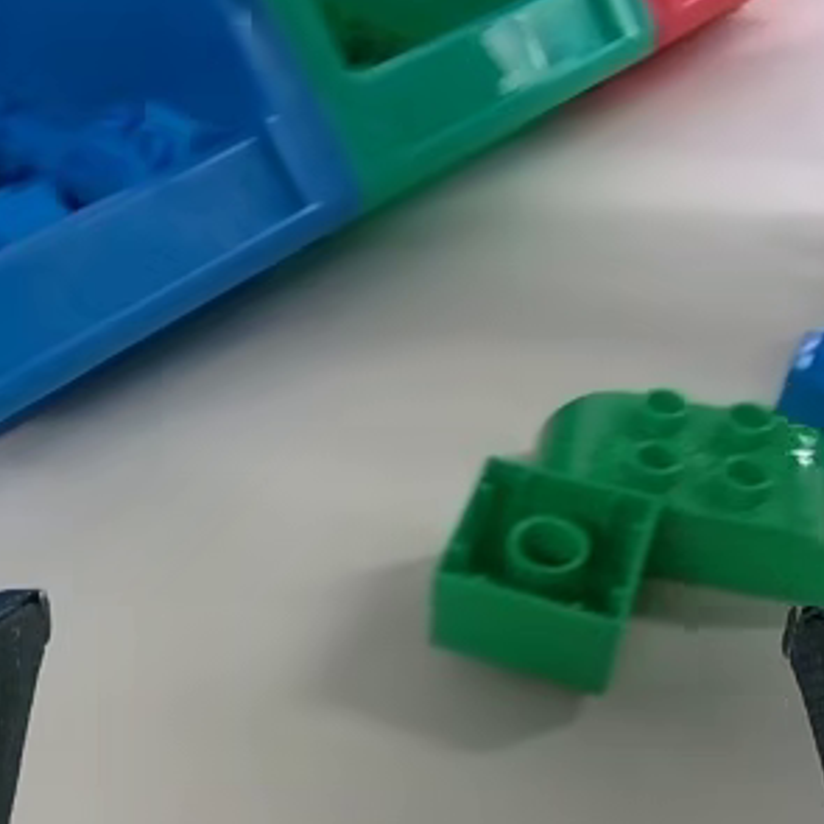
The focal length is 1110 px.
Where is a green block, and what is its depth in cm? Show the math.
Location: (537, 582)
Edges: (512, 669), (568, 479)
Size in the image = √((568 − 512)² + (669 − 479)²) = 198 px
Real size ≈ 3.5 cm
Distance = focal length × real size ÷ size in the image = 1110 × 3.5 ÷ 198 = 19.6 cm
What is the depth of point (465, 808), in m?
0.18
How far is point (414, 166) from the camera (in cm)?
26.4
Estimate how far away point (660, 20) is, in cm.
31.1
